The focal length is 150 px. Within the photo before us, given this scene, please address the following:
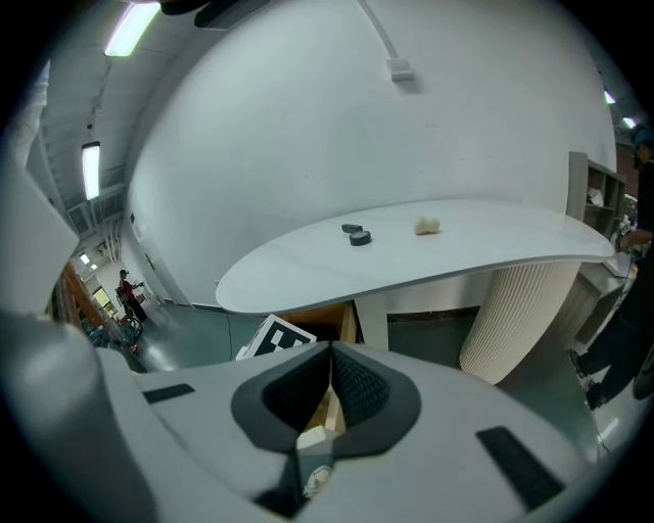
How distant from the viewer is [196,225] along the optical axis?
1.051m

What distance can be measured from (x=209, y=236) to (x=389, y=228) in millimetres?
1305

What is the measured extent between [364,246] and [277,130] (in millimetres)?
741

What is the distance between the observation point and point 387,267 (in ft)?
0.766

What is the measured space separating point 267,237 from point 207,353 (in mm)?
1319

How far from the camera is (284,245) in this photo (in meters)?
0.516

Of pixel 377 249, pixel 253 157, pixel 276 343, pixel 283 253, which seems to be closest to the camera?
pixel 276 343

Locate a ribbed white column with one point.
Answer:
(521, 305)

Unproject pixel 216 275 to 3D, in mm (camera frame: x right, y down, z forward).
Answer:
(-1060, 103, 1287)

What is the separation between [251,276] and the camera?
359mm

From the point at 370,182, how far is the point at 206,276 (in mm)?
1682

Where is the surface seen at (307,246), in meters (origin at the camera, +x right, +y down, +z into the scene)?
(-0.058, -0.051, 0.436)

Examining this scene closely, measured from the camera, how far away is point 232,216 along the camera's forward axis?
90.3 centimetres

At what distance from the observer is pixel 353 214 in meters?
0.667

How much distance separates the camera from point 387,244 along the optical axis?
0.992ft

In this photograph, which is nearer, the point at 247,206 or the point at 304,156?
the point at 304,156

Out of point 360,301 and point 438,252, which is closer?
point 438,252

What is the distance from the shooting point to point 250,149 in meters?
0.664

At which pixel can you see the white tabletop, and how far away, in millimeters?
(409,259), 233 millimeters
